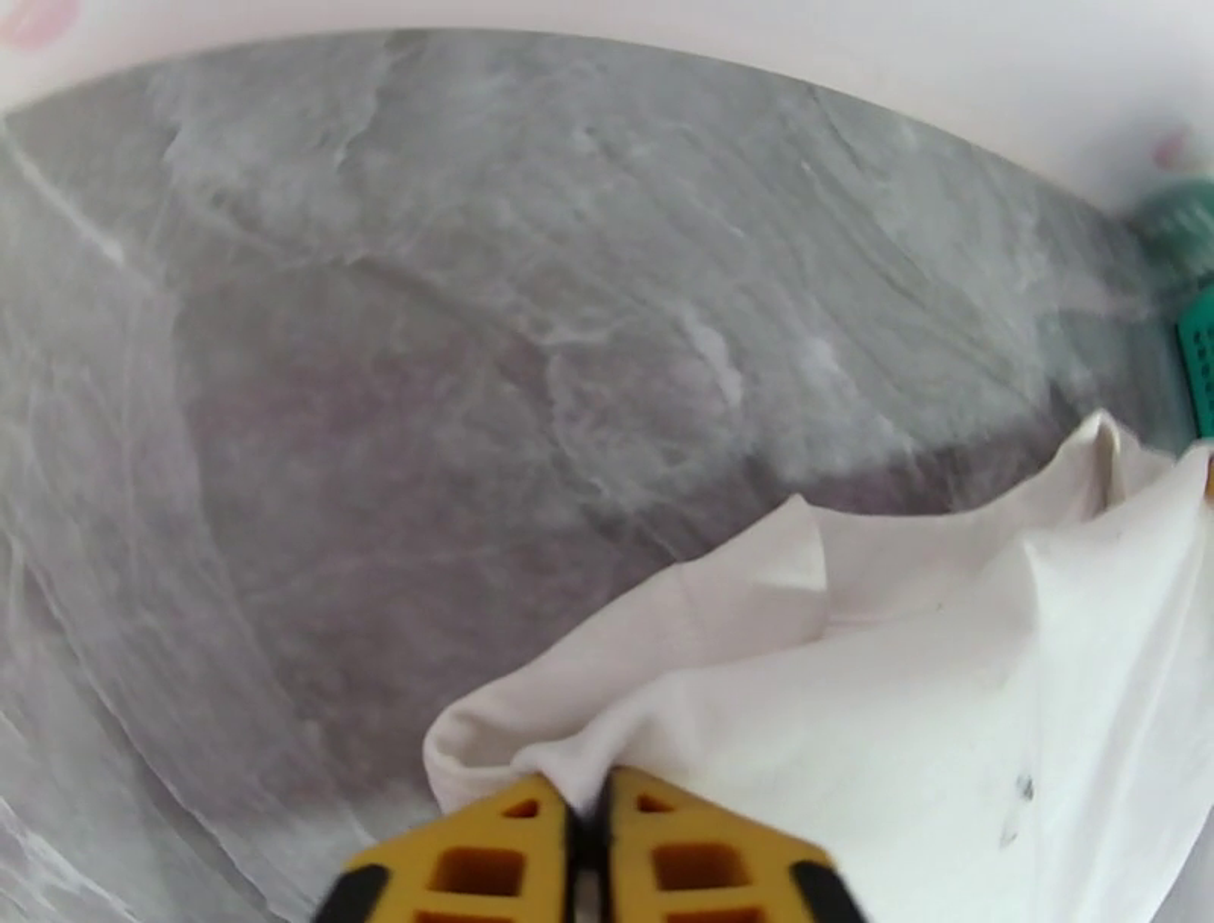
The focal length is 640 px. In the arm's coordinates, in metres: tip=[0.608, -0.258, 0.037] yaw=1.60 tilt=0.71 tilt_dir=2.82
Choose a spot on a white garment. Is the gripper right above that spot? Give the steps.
White garment: pixel (967, 700)
Going straight down, the gripper lands at: (562, 750)
Error right in the image ~ 0.080 m
Error up in the image ~ 0.004 m
Image right, in the arm's axes = (cos(yaw), sin(yaw)) = (cos(1.60), sin(1.60)) = (-0.029, 1.000)
Image up, in the arm's axes = (-sin(yaw), cos(yaw)) = (-1.000, -0.029)
Move = error right * image right + error up * image up = 0.080 * (-0.029, 1.000) + 0.004 * (-1.000, -0.029) = (-0.006, 0.080) m
Goal = tip + move = (0.608, -0.258) + (-0.006, 0.080) = (0.602, -0.178) m
Distance to move = sqrt((-0.006)**2 + 0.080**2) = 0.080 m
Lined up (within 0.02 m)? 0.080 >= 0.02, so no
